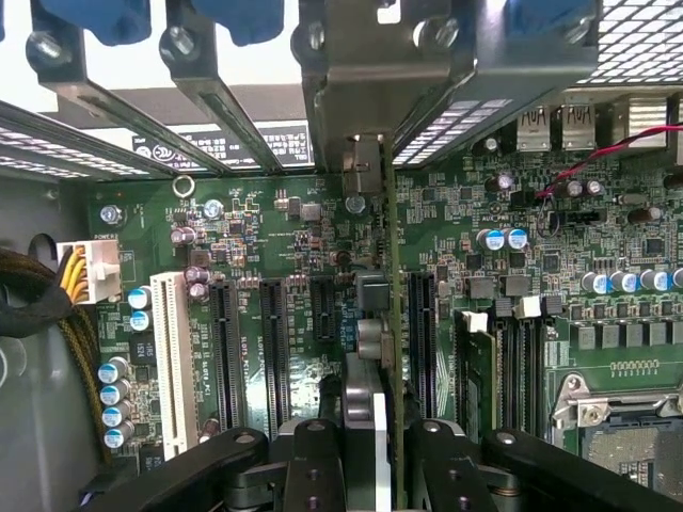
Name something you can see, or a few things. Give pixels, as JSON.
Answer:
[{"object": "gpu", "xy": [392, 321]}]

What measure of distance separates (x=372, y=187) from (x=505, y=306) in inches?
3.16

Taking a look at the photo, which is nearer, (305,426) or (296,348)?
(305,426)

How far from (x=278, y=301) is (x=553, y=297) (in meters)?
0.11

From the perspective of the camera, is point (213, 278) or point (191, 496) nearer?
point (191, 496)

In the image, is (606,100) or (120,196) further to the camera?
(120,196)

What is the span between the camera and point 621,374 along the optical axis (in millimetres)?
184

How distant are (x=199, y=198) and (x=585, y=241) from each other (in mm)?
165

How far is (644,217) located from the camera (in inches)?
6.73

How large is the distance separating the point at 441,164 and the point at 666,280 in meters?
0.11

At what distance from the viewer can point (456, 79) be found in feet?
0.23

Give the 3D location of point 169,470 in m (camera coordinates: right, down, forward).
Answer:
(-0.035, 0.043, 0.085)

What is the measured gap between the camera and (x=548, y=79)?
0.07 m

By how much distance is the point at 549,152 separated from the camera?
0.574ft

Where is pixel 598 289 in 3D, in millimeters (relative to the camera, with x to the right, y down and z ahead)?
(107, 12, 173)

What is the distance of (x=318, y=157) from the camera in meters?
0.14

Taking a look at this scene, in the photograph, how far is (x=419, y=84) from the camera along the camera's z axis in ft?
0.24

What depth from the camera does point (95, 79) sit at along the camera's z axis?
0.07 m
